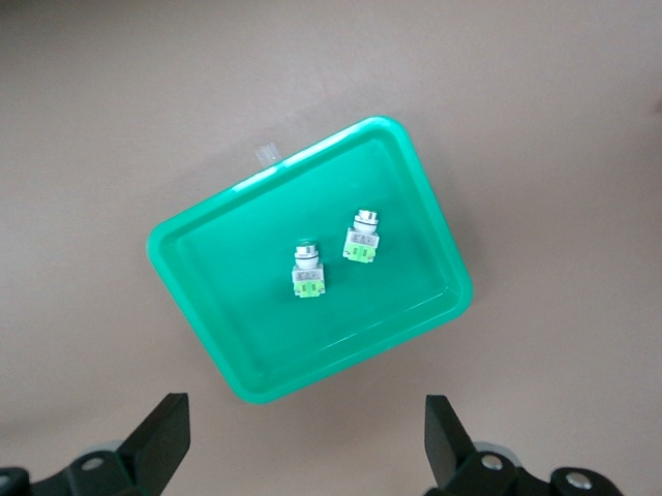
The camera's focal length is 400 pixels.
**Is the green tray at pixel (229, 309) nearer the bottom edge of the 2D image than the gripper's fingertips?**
no

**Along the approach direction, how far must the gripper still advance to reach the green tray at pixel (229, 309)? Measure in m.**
0.352 m

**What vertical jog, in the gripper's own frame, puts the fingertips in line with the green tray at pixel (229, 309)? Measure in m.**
0.043 m down

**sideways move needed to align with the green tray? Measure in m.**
0.126 m left

